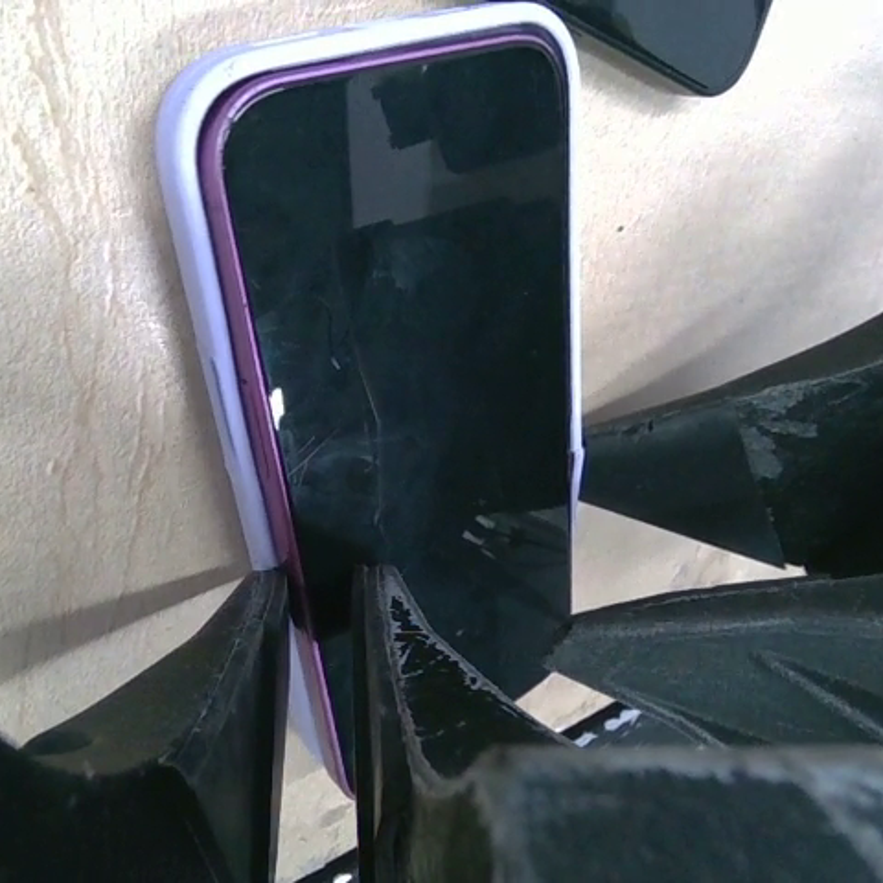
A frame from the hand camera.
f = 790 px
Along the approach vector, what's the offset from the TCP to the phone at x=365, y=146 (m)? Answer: 0.034
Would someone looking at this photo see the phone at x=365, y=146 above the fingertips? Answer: yes
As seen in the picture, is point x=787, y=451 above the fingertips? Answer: yes
